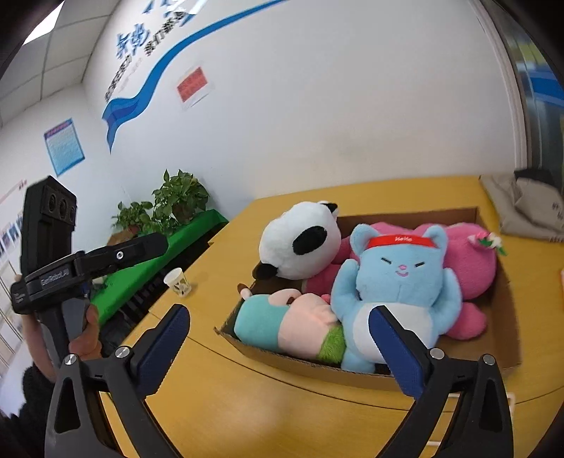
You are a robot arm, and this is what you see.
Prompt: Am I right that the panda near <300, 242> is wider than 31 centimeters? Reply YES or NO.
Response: NO.

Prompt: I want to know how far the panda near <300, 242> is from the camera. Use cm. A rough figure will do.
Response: 31 centimeters or so.

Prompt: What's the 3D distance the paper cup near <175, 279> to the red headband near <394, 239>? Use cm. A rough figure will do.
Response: Roughly 55 centimeters in a straight line.

